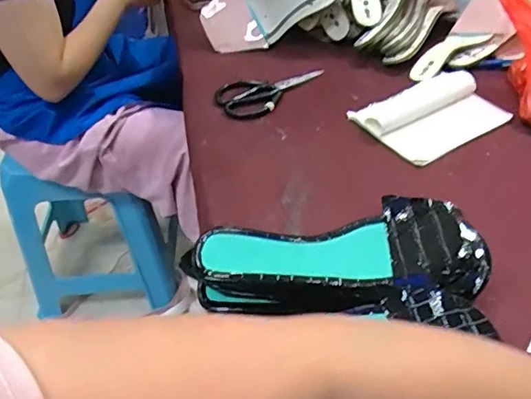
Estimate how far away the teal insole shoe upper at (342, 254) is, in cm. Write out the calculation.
Edge pixels: (192, 254), (490, 250)
Physical span ≈ 27.3 cm
Span in the image = √((490 - 192)² + (254 - 250)²) = 298 px
Focal length ≈ 530 px
Distance from the camera = focal length · physical span / span in the image = 530 · 27.3 / 298 = 48.6 cm
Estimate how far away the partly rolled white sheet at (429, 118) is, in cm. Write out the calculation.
Edge pixels: (347, 112), (512, 117)
Physical span ≈ 25.3 cm
Span in the image = √((512 - 347)² + (117 - 112)²) = 165 px
Distance from the camera = focal length · physical span / span in the image = 530 · 25.3 / 165 = 81.3 cm
